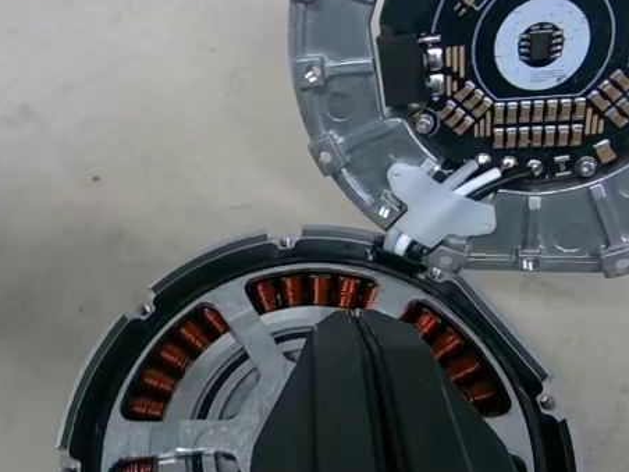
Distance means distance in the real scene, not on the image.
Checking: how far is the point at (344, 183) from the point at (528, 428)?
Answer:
About 2.3 inches.
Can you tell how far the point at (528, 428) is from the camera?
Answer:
About 3.9 inches.
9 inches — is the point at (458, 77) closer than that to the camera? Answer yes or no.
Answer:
Yes.
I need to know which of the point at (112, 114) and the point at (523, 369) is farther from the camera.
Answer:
The point at (112, 114).
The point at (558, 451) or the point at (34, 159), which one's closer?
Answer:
The point at (558, 451).
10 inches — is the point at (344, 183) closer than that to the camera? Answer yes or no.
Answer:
Yes.
